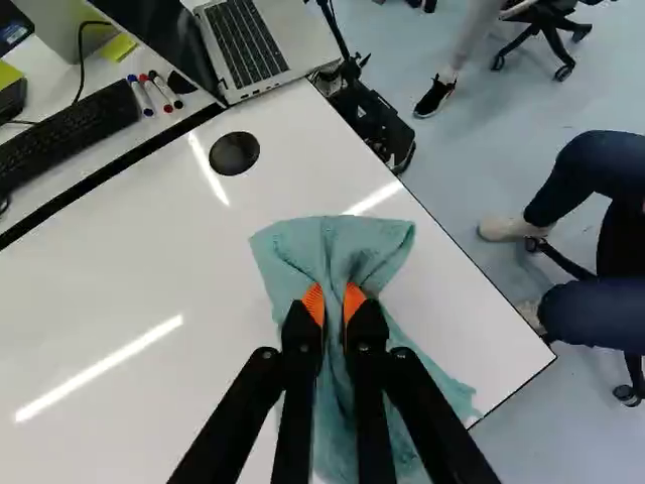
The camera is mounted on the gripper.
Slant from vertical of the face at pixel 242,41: 90°
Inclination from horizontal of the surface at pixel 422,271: 0°
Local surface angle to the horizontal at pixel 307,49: 1°
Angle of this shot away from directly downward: 21°
